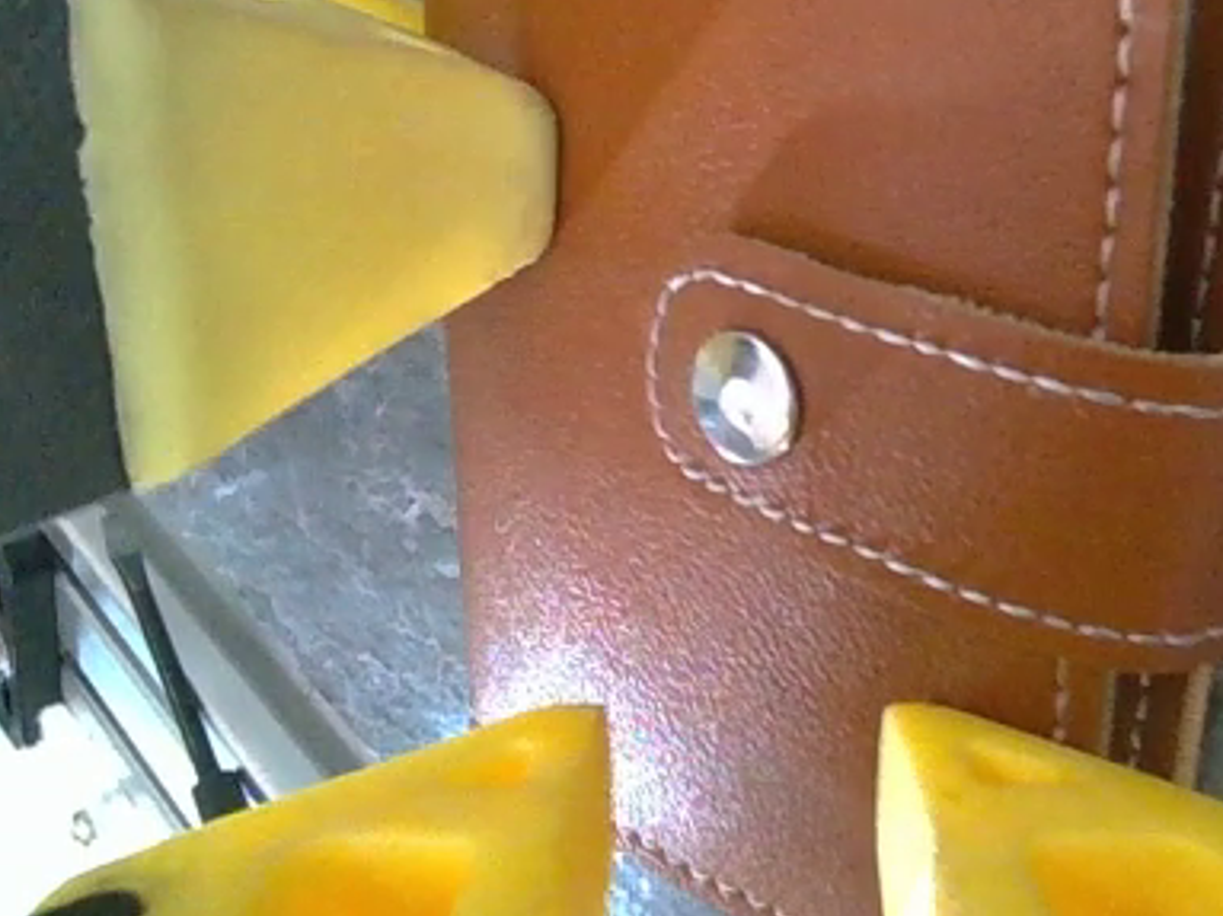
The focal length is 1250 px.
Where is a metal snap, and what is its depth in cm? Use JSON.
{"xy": [736, 403], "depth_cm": 9.2}
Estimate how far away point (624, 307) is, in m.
0.104
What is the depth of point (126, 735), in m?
0.285
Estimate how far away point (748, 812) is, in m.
0.107
